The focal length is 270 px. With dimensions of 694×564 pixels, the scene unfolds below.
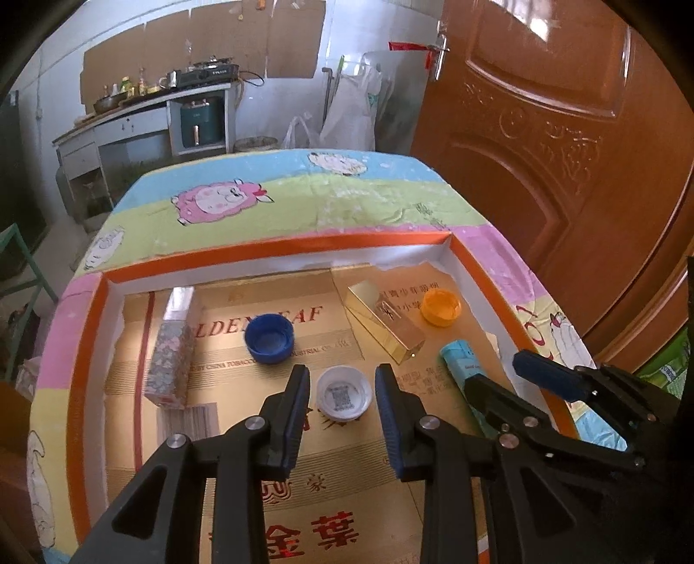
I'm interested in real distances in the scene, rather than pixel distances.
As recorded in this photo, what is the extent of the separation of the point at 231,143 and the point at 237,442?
1.67 metres

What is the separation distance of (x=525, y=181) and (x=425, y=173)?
0.28 m

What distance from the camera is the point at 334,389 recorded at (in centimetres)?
14.4

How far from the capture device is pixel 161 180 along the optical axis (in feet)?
1.03

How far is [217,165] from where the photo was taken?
1.139 ft

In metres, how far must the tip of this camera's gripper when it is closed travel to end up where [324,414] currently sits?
0.03

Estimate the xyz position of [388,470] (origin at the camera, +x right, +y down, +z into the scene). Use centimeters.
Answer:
(2.4, 9.0, 12.2)

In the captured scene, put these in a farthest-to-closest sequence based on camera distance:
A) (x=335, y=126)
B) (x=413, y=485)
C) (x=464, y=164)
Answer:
(x=335, y=126), (x=464, y=164), (x=413, y=485)

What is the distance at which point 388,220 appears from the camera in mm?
283

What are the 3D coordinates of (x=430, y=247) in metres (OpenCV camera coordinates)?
(0.076, -0.049, 0.224)

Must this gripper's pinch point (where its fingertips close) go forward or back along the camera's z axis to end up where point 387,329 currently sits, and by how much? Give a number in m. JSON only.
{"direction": "forward", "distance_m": 0.030}

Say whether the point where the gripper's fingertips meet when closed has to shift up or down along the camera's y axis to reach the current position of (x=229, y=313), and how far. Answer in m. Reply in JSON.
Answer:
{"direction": "up", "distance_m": 0.028}

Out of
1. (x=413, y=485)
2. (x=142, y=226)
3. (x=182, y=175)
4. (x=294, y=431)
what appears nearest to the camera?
(x=294, y=431)

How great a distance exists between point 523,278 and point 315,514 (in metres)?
0.30

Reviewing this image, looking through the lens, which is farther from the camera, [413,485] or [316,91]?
[316,91]

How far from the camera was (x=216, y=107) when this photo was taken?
3.385 ft

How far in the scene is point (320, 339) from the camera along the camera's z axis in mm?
170

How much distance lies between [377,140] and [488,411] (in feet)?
5.03

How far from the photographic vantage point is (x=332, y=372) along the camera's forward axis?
14.4 centimetres

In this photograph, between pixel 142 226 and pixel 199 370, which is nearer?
pixel 199 370

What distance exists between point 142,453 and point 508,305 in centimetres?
26.3

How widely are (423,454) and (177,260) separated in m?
0.19

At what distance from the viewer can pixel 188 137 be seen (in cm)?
109.6

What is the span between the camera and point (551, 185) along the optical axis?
0.40m

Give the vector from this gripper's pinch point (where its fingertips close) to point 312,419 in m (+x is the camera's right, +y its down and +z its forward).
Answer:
(-0.017, 0.029, 0.005)

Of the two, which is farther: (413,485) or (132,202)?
(132,202)

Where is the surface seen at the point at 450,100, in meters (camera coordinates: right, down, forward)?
(0.322, -0.620, 0.591)
